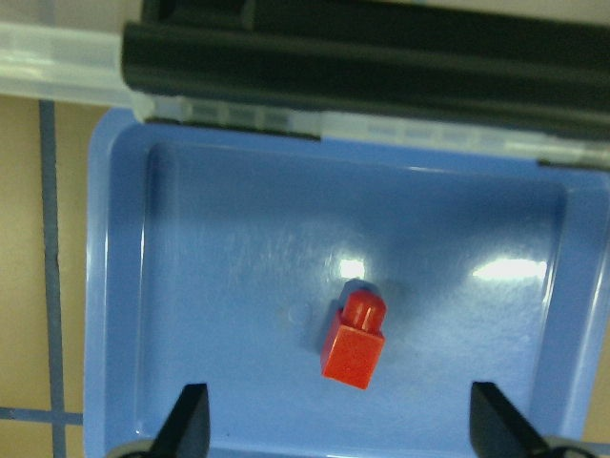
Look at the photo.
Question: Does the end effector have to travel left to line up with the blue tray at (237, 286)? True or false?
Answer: true

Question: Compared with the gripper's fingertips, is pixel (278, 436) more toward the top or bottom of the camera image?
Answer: bottom

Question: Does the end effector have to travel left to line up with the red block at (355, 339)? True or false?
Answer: false

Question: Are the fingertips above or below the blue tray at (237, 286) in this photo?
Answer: below

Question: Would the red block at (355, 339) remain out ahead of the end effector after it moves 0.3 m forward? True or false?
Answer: false

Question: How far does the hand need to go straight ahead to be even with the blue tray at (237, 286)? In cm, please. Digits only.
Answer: 14.6

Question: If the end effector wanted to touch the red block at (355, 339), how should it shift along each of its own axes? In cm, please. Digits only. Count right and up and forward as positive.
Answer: [1.8, -2.3, 11.7]

